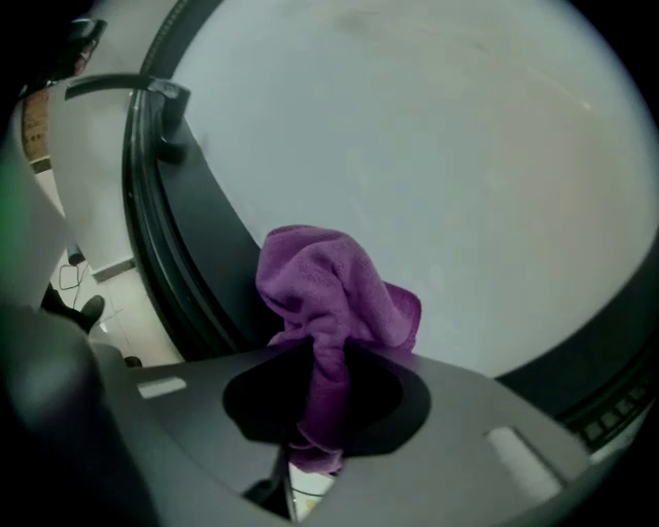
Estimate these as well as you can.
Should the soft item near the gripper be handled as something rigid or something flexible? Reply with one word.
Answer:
Flexible
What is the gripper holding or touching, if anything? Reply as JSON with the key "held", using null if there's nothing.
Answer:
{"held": "purple cloth"}
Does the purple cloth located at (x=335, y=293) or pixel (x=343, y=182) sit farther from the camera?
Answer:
pixel (x=343, y=182)
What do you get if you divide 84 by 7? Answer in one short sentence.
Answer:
Dividing 84 by 7 gives 12.
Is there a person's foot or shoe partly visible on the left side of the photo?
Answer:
Yes, a dark shoe.
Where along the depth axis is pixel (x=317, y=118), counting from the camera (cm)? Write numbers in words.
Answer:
eleven centimetres
